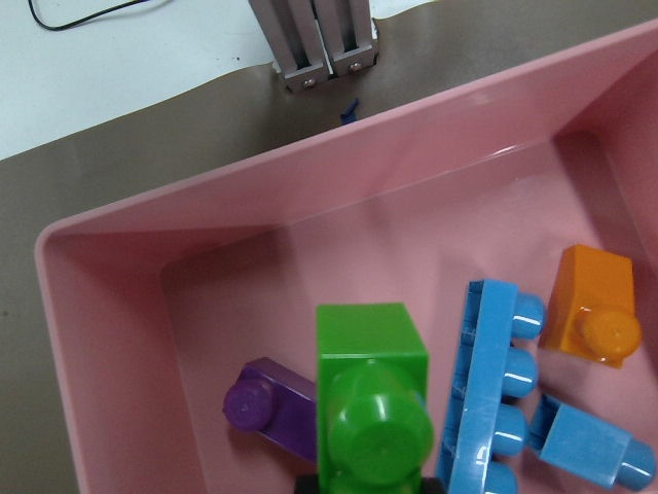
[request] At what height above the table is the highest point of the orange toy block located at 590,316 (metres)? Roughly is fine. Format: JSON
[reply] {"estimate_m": 0.06}
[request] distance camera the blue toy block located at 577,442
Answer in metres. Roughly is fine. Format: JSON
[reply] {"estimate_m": 0.25}
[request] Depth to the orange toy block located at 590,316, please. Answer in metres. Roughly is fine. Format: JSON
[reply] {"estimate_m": 0.23}
